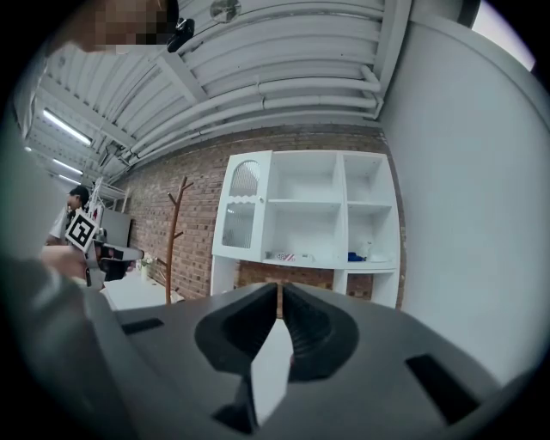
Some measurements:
The camera is separated from point (x=178, y=150) by 153.8 cm.
The range from the camera to point (x=384, y=223) is 61.4 cm.
From the viewpoint of this photo, point (x=185, y=115) is 97.2 cm away.
For point (x=174, y=232) versus point (x=233, y=278), the deeper object is point (x=233, y=278).
The distance from the camera to point (x=314, y=195) is 88.5 cm.
In camera coordinates, point (x=231, y=265) has a depth of 86.1 cm.
